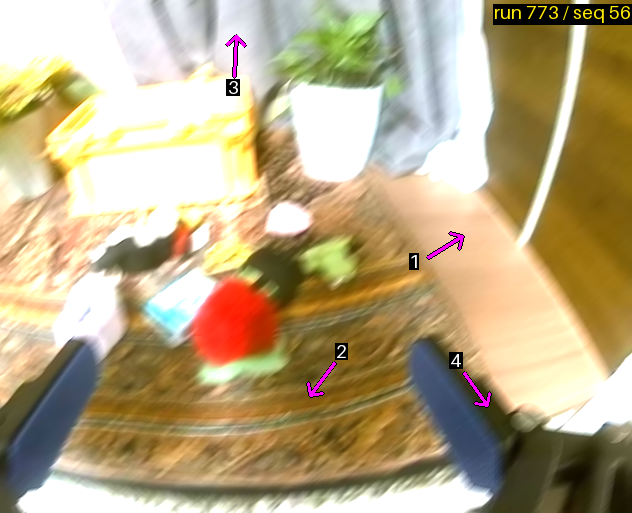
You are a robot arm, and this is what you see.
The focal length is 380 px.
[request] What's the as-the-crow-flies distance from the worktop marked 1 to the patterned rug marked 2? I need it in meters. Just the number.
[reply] 0.327
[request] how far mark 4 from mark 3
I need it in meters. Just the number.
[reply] 0.645
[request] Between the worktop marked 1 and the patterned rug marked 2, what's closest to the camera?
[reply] patterned rug
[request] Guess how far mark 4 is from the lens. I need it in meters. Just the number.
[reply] 0.077
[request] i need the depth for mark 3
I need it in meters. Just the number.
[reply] 0.550
